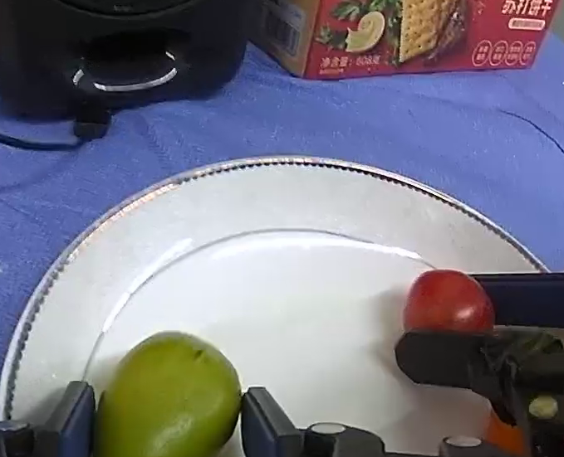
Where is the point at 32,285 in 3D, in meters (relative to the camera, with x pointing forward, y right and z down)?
(0.190, -0.081, 0.019)

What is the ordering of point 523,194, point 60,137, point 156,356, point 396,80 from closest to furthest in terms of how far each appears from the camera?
point 156,356, point 60,137, point 523,194, point 396,80

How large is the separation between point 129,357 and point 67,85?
0.15 m

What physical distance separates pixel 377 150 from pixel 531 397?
6.56 inches

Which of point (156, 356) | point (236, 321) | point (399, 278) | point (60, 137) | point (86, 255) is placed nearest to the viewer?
point (156, 356)

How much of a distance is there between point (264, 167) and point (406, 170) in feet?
0.30

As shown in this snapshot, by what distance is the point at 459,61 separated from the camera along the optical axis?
370mm

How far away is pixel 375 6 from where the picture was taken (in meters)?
0.30

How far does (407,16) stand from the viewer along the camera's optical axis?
319 millimetres

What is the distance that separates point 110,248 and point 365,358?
3.55 inches

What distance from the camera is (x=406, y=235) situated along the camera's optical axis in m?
0.23

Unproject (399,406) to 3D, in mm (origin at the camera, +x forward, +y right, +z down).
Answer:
(192, 39, 56)

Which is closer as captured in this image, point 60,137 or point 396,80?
point 60,137

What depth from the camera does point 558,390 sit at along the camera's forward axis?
0.14 m

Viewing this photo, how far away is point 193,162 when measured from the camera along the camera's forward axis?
0.819ft

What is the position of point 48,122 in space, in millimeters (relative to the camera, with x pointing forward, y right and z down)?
(251, -99, -47)

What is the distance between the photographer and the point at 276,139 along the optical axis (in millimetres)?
273

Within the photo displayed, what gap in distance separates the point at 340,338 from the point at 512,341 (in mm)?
63

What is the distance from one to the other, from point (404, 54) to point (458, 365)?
215mm

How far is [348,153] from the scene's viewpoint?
28.0cm

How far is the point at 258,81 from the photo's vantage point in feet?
1.00

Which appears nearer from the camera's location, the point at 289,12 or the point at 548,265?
the point at 548,265

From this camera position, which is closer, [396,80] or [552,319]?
[552,319]
